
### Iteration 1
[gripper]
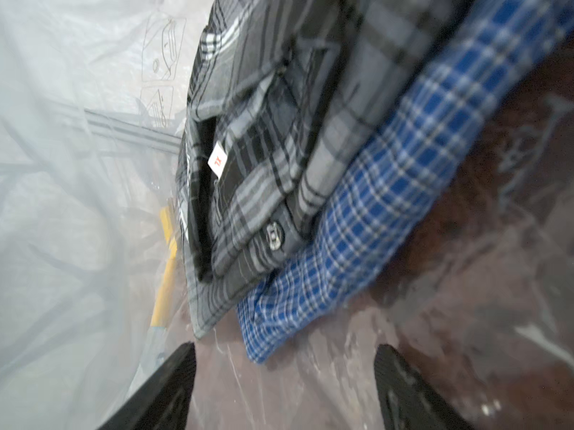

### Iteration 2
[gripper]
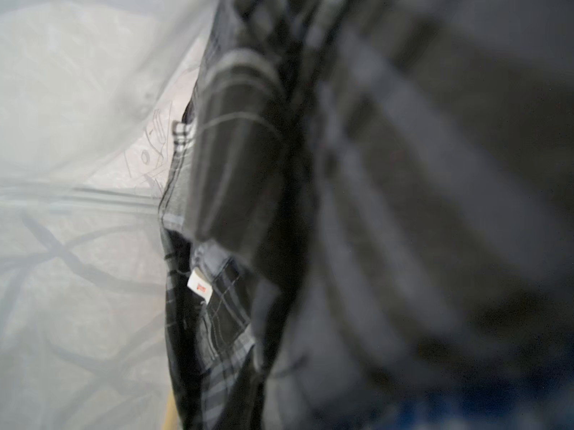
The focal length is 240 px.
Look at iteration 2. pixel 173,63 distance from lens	25.2 centimetres

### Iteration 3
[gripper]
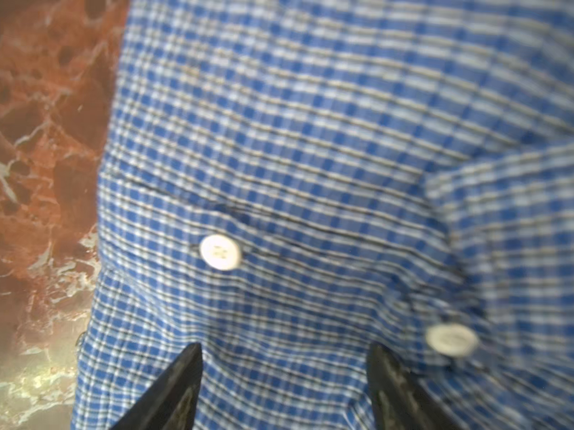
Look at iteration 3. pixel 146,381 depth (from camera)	10.2 centimetres
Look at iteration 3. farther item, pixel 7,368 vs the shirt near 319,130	Pixel 7,368
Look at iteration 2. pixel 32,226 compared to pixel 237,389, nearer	Pixel 237,389
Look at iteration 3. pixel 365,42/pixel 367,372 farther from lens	Pixel 367,372
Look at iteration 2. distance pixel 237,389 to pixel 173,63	28.7 centimetres
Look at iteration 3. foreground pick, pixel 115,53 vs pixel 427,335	Pixel 427,335
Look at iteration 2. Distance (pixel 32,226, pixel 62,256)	7.1 centimetres
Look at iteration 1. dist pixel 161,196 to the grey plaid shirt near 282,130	53.8 centimetres
